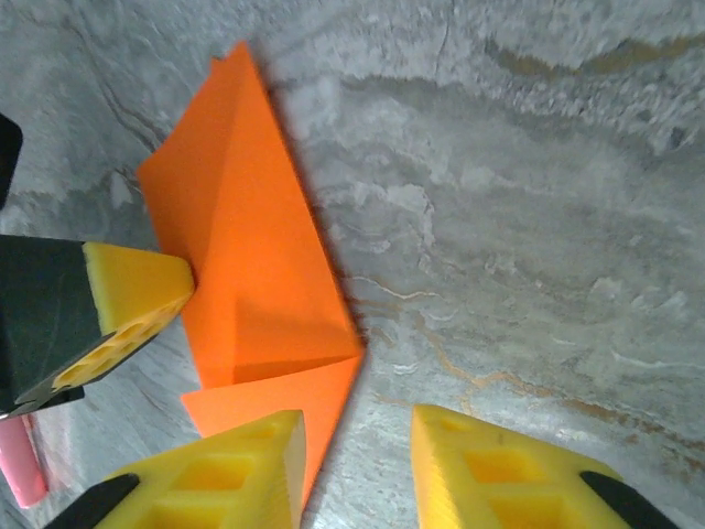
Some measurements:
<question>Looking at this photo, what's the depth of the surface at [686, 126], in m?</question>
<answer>~0.076m</answer>
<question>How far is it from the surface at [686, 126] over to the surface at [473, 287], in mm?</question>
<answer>~53mm</answer>
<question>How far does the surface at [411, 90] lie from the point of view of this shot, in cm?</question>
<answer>~10.8cm</answer>
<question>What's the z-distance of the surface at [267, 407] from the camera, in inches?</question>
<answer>~6.4in</answer>
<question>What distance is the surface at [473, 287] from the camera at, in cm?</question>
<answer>~10.7cm</answer>
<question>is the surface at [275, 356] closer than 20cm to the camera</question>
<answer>Yes</answer>
